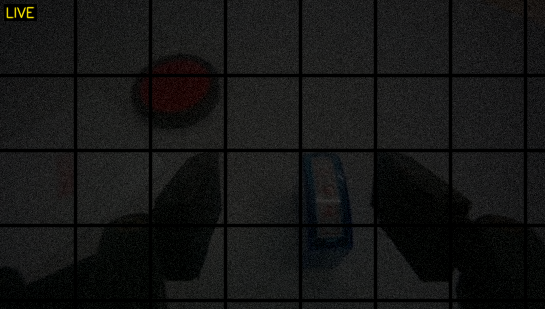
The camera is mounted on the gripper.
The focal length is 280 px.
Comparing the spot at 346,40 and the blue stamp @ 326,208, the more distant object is the spot at 346,40.
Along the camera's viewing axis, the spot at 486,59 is 24.2cm out.
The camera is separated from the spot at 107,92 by 23.4cm.
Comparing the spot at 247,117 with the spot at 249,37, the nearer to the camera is the spot at 247,117.
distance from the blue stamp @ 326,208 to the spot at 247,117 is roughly 11.8cm
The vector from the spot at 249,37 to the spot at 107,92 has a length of 13.4cm.
